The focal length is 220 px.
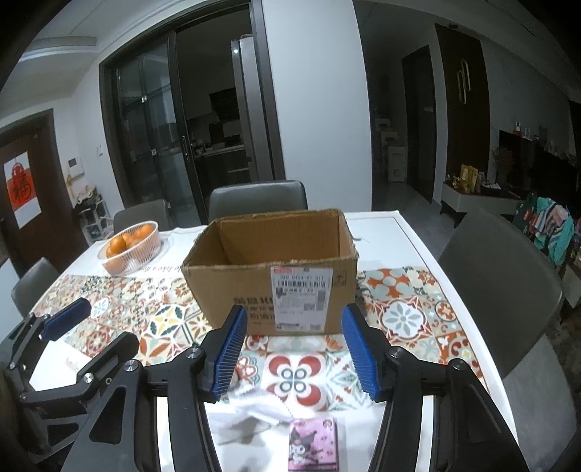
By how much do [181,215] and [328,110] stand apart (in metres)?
1.494

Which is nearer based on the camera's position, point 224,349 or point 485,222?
point 224,349

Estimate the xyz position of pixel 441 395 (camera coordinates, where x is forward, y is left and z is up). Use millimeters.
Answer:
(57, -56, -55)

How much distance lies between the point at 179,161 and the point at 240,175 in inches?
74.04

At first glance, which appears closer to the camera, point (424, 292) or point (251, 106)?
point (424, 292)

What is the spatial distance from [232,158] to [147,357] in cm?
344.0

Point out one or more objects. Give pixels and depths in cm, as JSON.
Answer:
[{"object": "white shipping label", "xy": [301, 298], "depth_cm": 28.9}, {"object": "cardboard box", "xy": [269, 276], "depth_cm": 26.9}]

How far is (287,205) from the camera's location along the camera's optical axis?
74.1 cm

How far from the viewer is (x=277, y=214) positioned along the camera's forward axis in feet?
1.258

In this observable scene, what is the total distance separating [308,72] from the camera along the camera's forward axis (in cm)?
106.2

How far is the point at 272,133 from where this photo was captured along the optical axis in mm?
1318

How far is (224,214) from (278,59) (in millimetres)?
1100

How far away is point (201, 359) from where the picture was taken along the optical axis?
2.93 inches

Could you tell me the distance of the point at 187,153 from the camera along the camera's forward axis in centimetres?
147.9

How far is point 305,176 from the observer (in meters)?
1.457

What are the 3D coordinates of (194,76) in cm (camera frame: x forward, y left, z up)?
(260.6, 164.5, 287.4)

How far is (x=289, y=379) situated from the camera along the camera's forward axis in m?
0.279

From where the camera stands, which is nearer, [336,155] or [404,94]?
[336,155]
